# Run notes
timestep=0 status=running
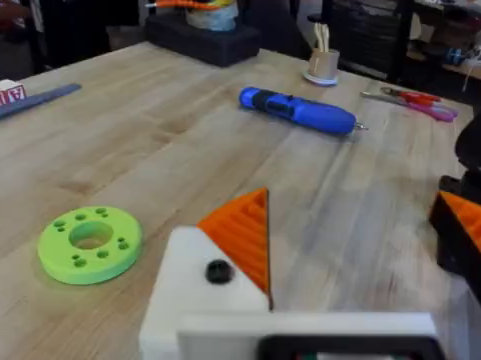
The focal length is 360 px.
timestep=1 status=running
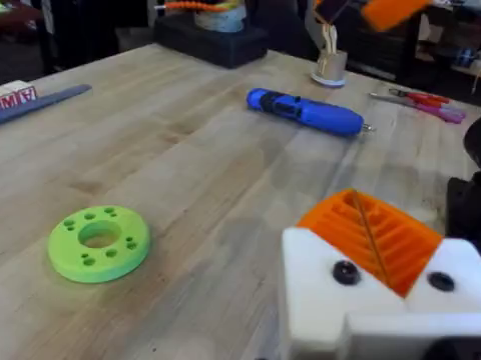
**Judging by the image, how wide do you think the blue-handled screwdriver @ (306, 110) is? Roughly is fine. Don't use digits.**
four centimetres

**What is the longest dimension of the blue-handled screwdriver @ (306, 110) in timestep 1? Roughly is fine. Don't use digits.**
twenty-one centimetres

